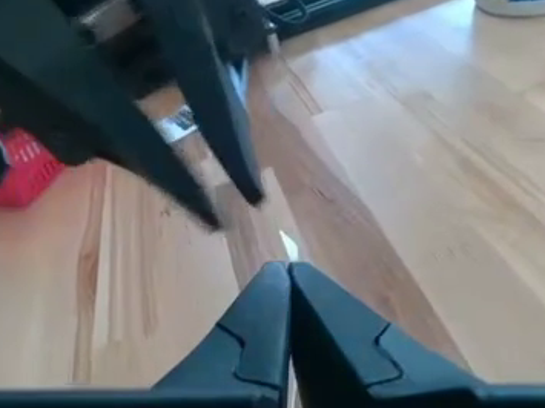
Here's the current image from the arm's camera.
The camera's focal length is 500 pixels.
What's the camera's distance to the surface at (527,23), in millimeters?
426 mm.
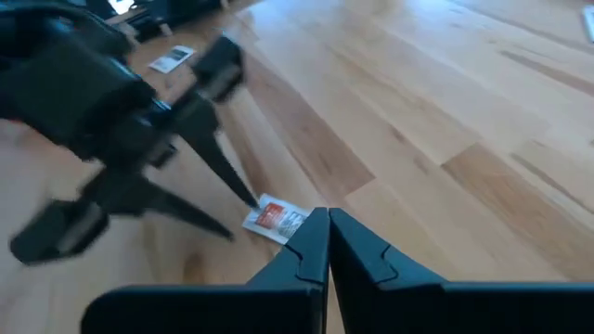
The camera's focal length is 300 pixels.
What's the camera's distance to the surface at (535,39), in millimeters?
288 mm.
